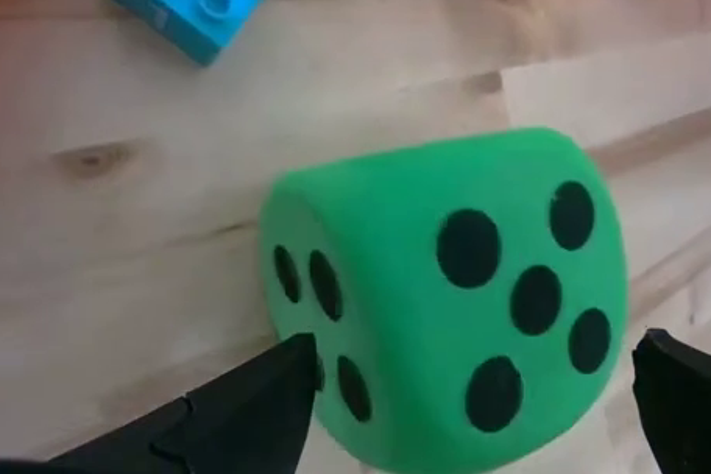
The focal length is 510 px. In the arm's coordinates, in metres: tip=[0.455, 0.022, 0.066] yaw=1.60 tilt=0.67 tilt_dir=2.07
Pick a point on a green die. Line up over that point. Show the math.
Green die: pixel (442, 245)
Going straight down, the gripper lands at: (473, 351)
Gap right in the picture ≈ -0.010 m
Gap up in the picture ≈ 0.023 m
Picture right, in the arm's axes = (cos(yaw), sin(yaw)) = (cos(1.60), sin(1.60)) = (-0.029, 1.000)
Picture up, in the arm's axes = (-sin(yaw), cos(yaw)) = (-1.000, -0.029)
Move = gap right · picture right + gap up · picture up = -0.010 · (-0.029, 1.000) + 0.023 · (-1.000, -0.029) = (-0.023, -0.011) m
Goal = tip + move = (0.455, 0.022) + (-0.023, -0.011) = (0.432, 0.011) m
Length of the move = √((-0.023)² + (-0.011)²) = 0.025 m
Lined up before moving (within 0.02 m)? 0.025 ≥ 0.02, so no
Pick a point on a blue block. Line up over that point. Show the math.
Blue block: pixel (195, 8)
Going straight down, the gripper lands at: (473, 351)
Gap right in the picture ≈ -0.044 m
Gap up in the picture ≈ 0.083 m
Picture right, in the arm's axes = (cos(yaw), sin(yaw)) = (cos(1.60), sin(1.60)) = (-0.029, 1.000)
Picture up, in the arm's axes = (-sin(yaw), cos(yaw)) = (-1.000, -0.029)
Move = gap right · picture right + gap up · picture up = -0.044 · (-0.029, 1.000) + 0.083 · (-1.000, -0.029) = (-0.082, -0.046) m
Goal = tip + move = (0.455, 0.022) + (-0.082, -0.046) = (0.373, -0.024) m
Length of the move = √((-0.082)² + (-0.046)²) = 0.094 m
Lined up before moving (within 0.02 m)? 0.094 ≥ 0.02, so no
